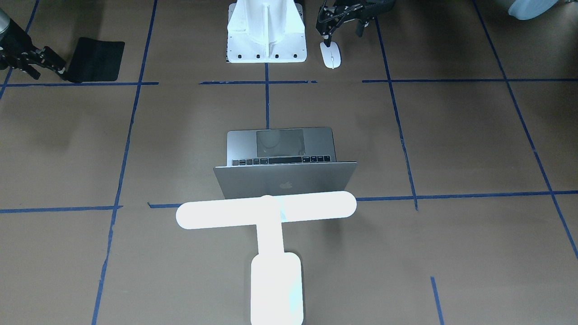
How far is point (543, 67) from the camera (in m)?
1.076
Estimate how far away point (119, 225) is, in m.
0.796
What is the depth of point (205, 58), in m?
1.023
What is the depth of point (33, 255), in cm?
75.4
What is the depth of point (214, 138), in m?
0.910
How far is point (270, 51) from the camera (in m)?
1.021
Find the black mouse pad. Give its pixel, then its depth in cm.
(93, 60), 100.2 cm
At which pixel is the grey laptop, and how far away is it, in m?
(266, 161), 0.871 m
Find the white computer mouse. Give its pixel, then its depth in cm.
(331, 57), 101.5 cm
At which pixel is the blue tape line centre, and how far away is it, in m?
(267, 101), 0.965 m
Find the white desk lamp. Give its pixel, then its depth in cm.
(277, 290), 42.7 cm
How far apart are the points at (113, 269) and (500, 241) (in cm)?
98.1
